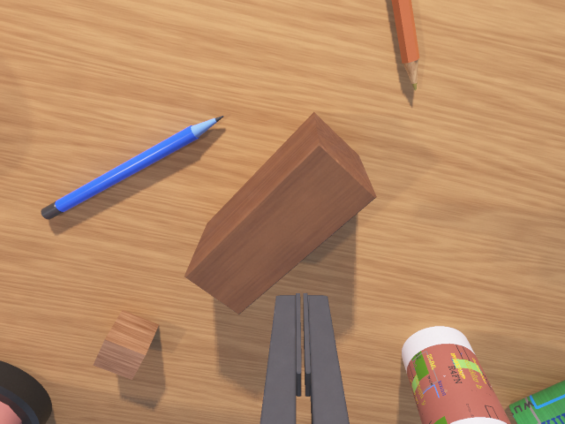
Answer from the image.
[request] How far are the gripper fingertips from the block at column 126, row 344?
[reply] 15.5 centimetres
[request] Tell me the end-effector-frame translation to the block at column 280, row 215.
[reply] left by 0.9 centimetres, up by 1.5 centimetres, forward by 3.6 centimetres
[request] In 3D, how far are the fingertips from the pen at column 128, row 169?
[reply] 12.4 centimetres
